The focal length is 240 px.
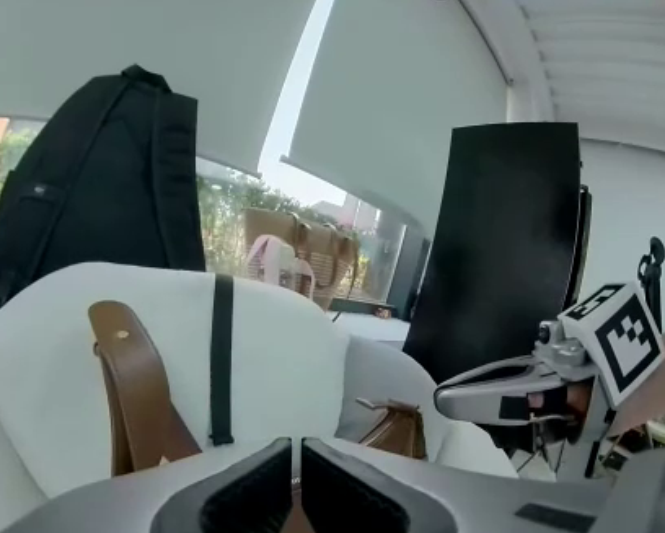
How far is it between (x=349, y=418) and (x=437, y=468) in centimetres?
30.6

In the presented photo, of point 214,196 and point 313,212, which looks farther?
point 313,212

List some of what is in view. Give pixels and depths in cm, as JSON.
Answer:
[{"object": "black backpack", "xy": [106, 178], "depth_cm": 28.2}, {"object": "strap", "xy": [139, 401], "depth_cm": 9.4}]

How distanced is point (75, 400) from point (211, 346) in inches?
5.87

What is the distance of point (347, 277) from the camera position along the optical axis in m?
0.687

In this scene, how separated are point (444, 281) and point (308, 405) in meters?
0.496

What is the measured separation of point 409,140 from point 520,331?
77.8 centimetres

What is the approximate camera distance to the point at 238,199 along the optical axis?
71.5cm

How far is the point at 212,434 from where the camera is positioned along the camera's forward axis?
0.650 feet

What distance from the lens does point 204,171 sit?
0.621 m

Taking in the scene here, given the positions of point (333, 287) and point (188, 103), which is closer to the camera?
point (188, 103)

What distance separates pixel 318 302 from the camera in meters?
0.651

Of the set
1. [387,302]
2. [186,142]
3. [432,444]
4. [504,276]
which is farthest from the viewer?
[387,302]

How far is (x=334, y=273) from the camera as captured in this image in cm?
64.6

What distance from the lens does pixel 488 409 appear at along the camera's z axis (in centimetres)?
15.9

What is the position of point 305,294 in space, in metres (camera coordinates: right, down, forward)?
(-0.059, 0.060, 0.539)

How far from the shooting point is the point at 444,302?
0.626m

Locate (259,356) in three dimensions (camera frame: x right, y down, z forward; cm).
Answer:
(-8.9, 11.0, 28.0)
